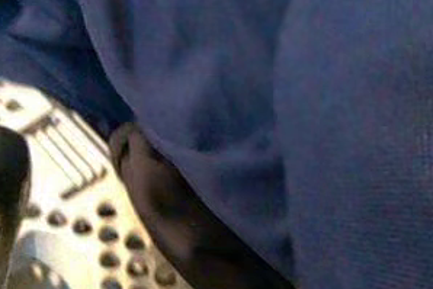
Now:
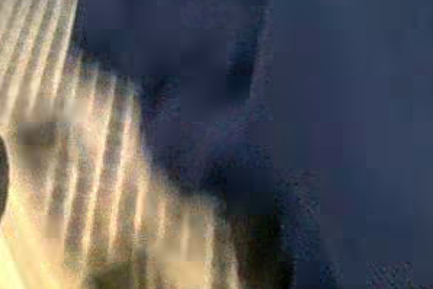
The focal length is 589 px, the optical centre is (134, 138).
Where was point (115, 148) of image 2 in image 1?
out of view
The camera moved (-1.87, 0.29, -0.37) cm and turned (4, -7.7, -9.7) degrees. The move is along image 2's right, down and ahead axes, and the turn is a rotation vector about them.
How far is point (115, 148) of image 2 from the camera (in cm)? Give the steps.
In image 1: out of view, so can't triangulate
Estimated depth ≈ 16.4 cm
